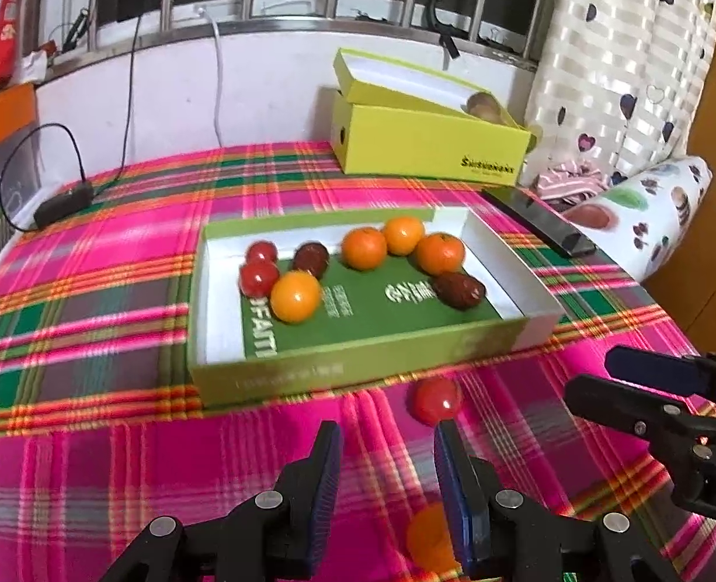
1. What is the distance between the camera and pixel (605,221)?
Approximately 0.487 meters.
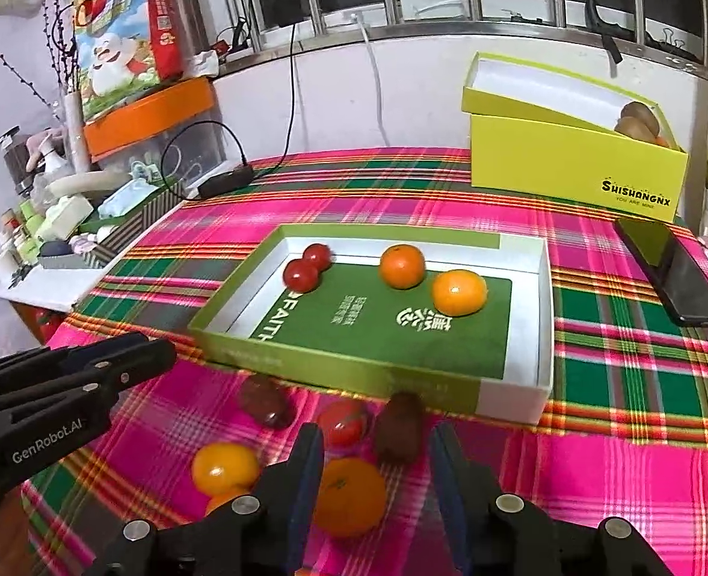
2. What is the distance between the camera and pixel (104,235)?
Approximately 0.500 meters.
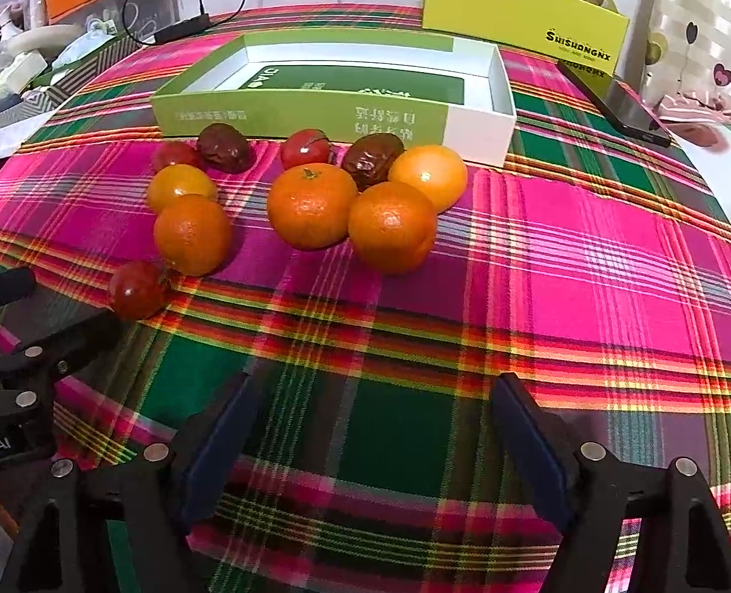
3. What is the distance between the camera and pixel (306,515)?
Approximately 0.100 meters.
